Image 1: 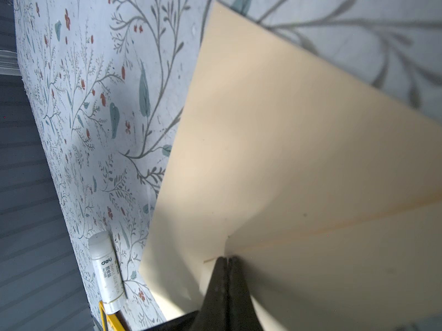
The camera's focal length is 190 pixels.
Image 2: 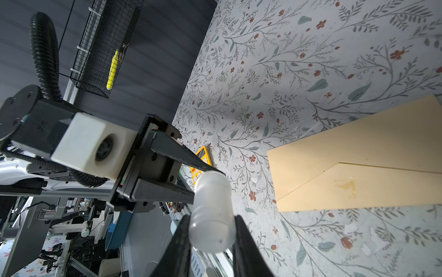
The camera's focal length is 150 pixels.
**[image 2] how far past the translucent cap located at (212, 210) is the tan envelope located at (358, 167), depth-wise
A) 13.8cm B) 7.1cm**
A)

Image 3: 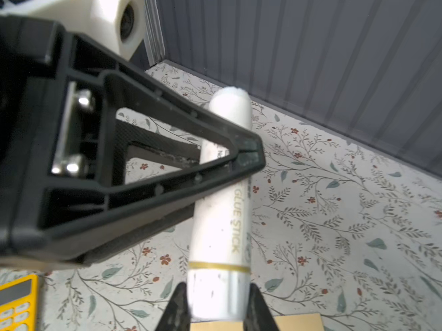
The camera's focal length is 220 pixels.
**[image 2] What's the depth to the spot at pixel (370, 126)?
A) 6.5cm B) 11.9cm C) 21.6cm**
C)

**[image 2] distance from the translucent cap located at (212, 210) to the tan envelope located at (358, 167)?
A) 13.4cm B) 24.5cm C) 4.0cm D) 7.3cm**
B)

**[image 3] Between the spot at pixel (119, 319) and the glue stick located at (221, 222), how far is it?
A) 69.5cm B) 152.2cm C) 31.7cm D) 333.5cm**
C)

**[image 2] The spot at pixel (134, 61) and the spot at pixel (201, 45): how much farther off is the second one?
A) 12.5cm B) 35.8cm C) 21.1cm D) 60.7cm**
A)

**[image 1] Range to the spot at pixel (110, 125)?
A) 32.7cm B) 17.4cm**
B)

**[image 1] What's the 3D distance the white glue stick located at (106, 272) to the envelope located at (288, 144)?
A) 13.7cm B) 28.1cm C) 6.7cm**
B)

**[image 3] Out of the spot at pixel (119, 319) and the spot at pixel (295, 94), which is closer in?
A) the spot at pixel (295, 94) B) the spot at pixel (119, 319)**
B)

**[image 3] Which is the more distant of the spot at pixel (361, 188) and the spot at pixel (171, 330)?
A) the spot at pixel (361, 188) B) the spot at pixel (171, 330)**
A)

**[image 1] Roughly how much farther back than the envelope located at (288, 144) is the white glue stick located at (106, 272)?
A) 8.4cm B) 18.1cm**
B)

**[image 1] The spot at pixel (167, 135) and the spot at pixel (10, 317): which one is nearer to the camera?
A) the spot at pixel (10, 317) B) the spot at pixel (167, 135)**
B)

